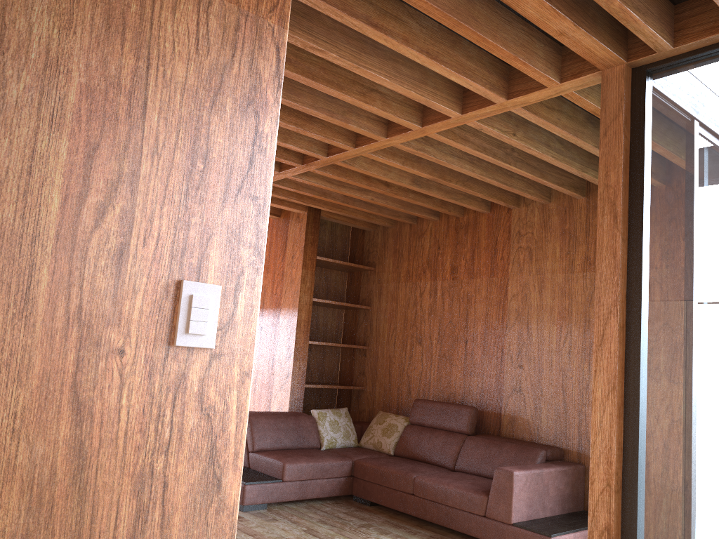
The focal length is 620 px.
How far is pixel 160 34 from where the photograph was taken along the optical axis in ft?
3.90

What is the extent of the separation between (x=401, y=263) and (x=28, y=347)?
4804 millimetres

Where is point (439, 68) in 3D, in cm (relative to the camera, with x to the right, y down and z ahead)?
(30, -87, 265)

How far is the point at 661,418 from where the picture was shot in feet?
7.40

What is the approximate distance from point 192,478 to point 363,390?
4750 millimetres

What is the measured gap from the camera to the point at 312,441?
492 centimetres

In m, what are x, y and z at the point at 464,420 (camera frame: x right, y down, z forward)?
(0.70, 1.09, 4.61)

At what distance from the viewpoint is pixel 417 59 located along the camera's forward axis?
8.47ft

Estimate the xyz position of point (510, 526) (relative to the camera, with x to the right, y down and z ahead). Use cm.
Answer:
(80, 145, 356)

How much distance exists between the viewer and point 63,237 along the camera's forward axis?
1057mm

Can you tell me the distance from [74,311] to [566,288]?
385 centimetres

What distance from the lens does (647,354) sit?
7.64ft

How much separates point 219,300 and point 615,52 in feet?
6.38

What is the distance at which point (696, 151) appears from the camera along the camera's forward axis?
2303 millimetres

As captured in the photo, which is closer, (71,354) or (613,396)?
(71,354)

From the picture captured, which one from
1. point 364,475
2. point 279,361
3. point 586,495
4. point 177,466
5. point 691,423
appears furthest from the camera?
point 279,361

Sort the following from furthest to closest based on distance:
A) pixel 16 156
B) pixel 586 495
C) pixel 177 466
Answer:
pixel 586 495 > pixel 177 466 > pixel 16 156

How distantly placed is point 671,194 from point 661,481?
3.45ft

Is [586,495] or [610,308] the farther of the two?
[586,495]

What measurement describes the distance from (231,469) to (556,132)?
263 centimetres

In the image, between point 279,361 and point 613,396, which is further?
point 279,361

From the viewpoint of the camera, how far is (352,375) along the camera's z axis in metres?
6.02

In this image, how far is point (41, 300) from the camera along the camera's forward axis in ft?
3.38
